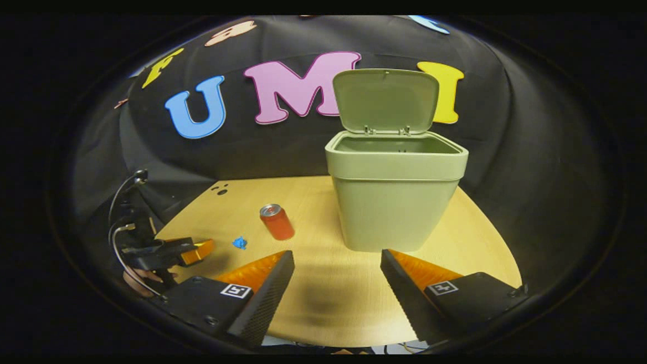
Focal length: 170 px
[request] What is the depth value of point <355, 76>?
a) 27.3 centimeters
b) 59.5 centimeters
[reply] a
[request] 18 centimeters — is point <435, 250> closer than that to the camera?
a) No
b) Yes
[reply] a
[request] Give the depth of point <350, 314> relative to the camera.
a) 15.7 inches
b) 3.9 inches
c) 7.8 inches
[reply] c
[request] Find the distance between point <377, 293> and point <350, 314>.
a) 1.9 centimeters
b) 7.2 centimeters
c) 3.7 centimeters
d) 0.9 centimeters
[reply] b
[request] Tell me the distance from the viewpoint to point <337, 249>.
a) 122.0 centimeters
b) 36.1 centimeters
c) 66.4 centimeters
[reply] b
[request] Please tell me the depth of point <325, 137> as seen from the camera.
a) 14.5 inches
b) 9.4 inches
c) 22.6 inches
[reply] c
